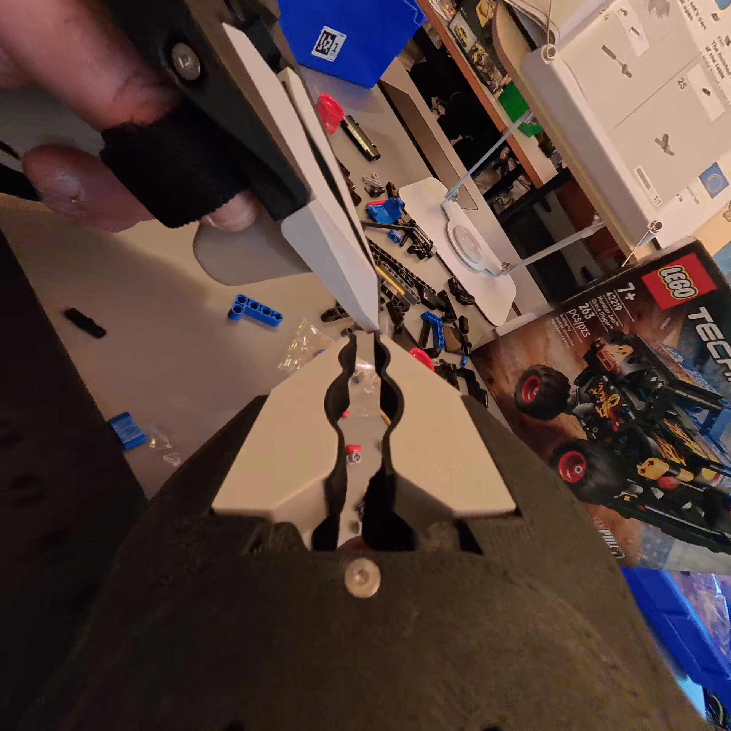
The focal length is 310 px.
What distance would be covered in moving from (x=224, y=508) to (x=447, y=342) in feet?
0.94

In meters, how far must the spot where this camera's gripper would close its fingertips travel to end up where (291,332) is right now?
0.08

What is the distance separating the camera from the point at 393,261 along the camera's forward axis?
12.33 inches

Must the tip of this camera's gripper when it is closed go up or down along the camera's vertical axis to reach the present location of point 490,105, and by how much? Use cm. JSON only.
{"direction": "up", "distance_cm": 118.3}

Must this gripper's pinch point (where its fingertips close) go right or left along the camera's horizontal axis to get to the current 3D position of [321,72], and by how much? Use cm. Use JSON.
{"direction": "left", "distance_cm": 5.7}

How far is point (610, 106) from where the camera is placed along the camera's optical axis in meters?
0.29

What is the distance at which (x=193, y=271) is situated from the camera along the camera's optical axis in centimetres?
18.7

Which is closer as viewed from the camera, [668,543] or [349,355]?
[349,355]

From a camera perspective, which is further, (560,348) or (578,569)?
(560,348)

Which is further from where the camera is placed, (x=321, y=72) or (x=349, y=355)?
(x=321, y=72)

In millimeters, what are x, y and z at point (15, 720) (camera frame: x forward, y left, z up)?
(84, 96, -97)

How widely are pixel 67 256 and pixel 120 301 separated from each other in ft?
0.10

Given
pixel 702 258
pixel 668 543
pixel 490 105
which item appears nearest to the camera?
pixel 702 258

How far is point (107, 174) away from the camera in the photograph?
0.11m

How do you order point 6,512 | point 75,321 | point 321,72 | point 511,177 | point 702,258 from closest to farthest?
point 6,512
point 75,321
point 702,258
point 321,72
point 511,177

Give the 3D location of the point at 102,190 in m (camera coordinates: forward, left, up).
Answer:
(0.106, 0.091, 0.061)

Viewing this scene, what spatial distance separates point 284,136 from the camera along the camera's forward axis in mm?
85

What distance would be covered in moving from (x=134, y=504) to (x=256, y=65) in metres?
0.15

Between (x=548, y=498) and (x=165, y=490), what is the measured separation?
0.08 metres

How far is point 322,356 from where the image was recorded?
0.368 feet

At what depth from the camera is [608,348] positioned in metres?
0.26

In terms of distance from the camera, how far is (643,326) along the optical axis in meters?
0.24

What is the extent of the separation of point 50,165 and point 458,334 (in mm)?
321

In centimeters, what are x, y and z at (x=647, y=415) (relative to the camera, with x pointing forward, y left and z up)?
(25.6, -23.5, -4.2)

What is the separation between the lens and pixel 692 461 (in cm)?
24.6

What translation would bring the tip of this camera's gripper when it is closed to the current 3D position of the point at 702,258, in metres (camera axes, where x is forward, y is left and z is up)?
(0.058, -0.231, 0.059)

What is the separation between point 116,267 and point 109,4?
13.1 cm
